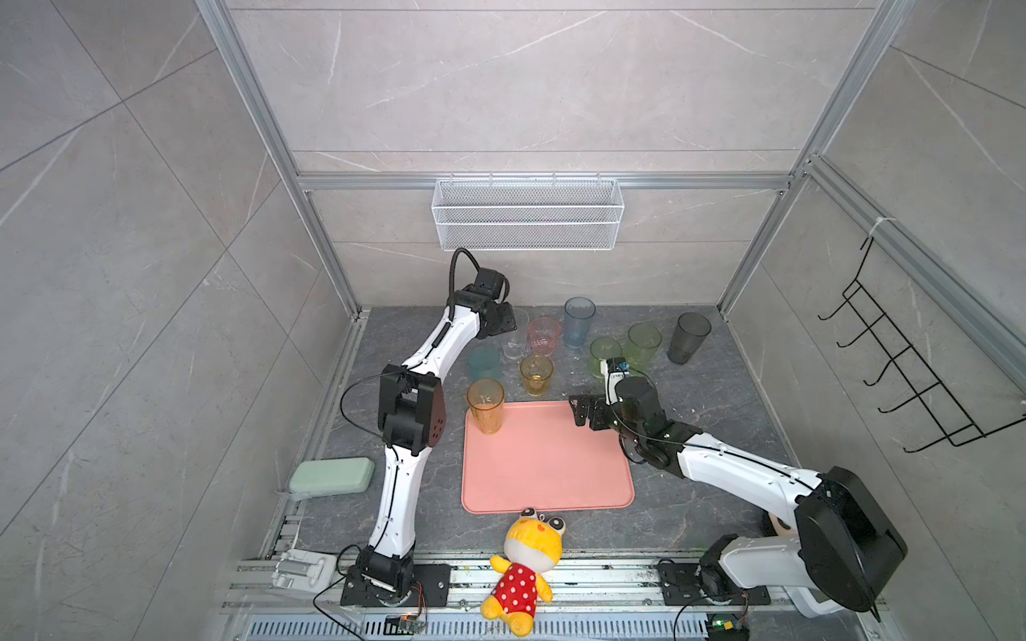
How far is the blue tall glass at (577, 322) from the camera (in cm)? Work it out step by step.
Physical size ≈ 15.3 cm
Opposite edges: (572, 348), (582, 296)
Size in pixels = √((582 − 572)² + (348 − 296)²) = 53 px
Focal length ≈ 390 px
Distance = focal length × physical size / size in pixels = 390 × 15.3 / 53 = 112.6 cm
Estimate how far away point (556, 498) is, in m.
0.850
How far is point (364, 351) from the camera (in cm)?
113.7
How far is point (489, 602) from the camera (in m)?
0.686
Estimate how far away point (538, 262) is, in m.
1.151
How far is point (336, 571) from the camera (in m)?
0.752
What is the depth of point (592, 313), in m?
1.031
